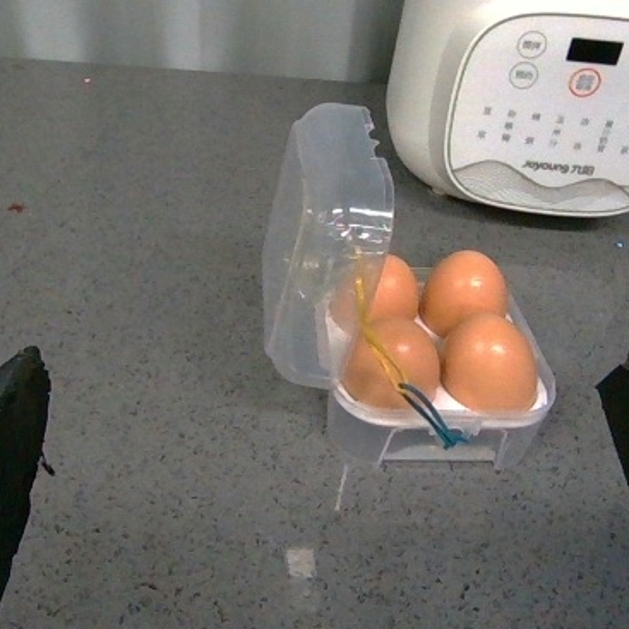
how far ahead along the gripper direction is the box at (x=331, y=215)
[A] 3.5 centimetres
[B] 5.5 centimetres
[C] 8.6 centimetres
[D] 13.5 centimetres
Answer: [D]
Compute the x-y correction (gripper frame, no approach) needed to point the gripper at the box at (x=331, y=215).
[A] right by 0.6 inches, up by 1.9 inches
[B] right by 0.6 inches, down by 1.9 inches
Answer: [B]
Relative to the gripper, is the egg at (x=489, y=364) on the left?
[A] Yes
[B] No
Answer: [B]
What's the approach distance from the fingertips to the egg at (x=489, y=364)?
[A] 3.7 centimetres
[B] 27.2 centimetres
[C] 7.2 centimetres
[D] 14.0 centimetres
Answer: [D]
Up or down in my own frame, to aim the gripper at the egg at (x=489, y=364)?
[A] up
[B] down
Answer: [B]
